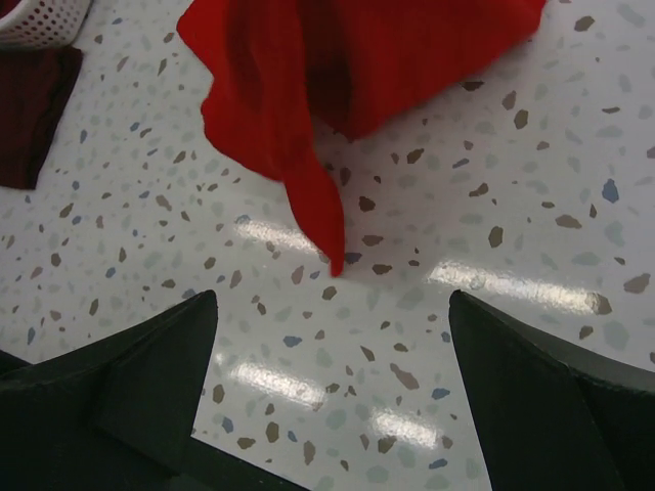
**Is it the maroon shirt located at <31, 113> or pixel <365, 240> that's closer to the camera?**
pixel <365, 240>

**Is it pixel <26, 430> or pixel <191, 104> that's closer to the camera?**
pixel <26, 430>

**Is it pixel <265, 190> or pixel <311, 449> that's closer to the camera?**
pixel <311, 449>

